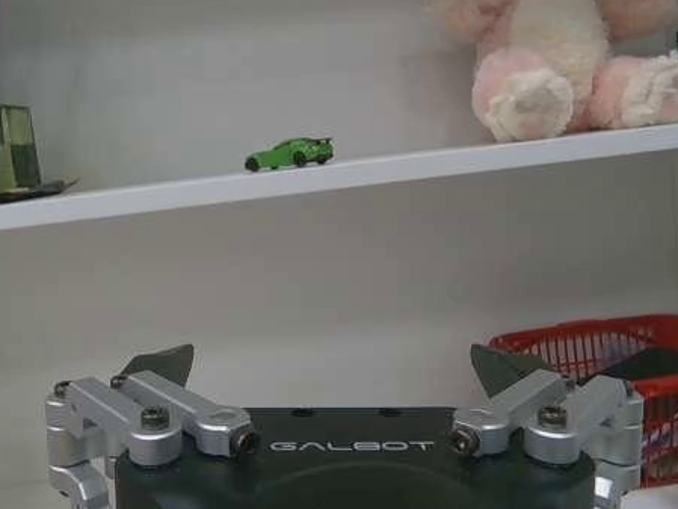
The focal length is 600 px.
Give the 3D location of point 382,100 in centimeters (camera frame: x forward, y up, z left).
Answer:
(67.7, 17.7, -5.0)

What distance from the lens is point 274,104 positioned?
26.21 inches

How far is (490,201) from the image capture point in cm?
70.8

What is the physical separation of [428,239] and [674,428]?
30.3 cm

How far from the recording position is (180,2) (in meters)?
0.636

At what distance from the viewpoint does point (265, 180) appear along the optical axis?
17.44 inches

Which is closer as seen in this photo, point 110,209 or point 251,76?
point 110,209

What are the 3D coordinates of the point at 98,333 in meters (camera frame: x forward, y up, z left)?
(0.691, -0.093, 0.284)

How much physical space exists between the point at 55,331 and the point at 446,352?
0.467 metres

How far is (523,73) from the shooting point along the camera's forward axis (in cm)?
47.7

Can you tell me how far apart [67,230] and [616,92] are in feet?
1.918

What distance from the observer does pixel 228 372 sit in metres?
0.714

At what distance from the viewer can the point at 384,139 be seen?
2.246 ft

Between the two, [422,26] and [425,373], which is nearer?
[422,26]

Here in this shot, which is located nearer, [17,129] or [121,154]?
[17,129]

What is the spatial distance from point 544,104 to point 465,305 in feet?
1.015

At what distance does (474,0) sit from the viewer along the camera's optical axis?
1.829 feet
